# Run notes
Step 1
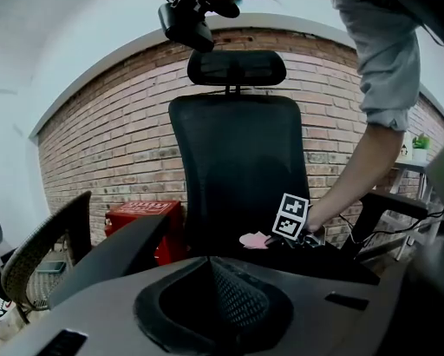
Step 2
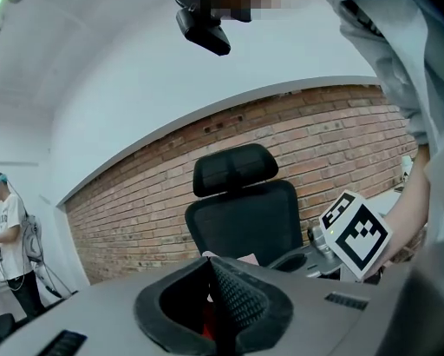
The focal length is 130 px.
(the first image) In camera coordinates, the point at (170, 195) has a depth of 65.5 cm.
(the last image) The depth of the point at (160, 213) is 77.3 cm.
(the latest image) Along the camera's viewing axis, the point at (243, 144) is 70.1 cm out.
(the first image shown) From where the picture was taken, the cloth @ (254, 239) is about 41.8 cm away.
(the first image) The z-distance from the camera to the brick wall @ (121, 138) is 63.2 cm.
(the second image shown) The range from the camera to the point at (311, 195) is 62.5 cm.
